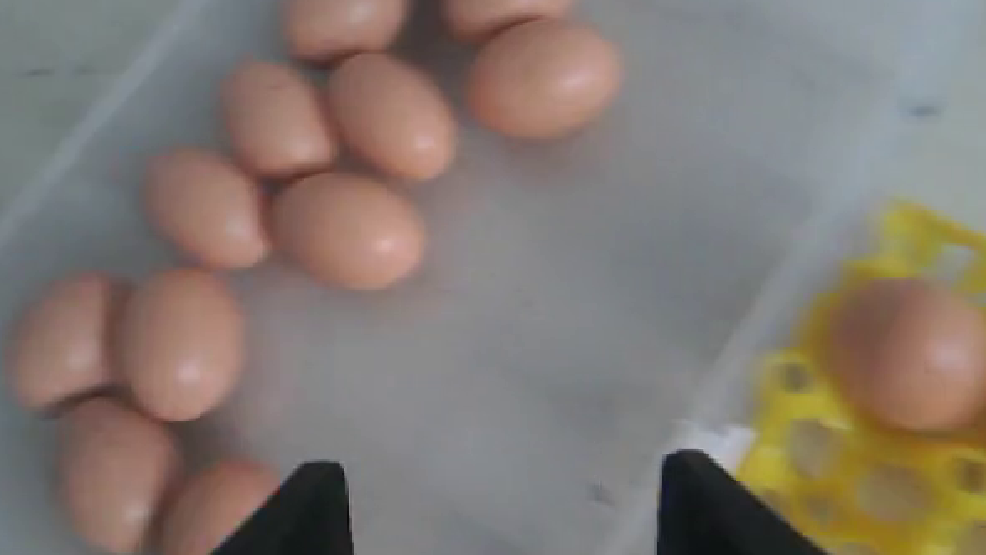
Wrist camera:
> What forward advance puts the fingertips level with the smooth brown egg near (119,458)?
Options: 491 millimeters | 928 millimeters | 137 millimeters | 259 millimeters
137 millimeters
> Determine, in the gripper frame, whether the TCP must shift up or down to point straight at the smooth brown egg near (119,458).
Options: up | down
down
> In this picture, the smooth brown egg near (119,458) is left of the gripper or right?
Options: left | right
left
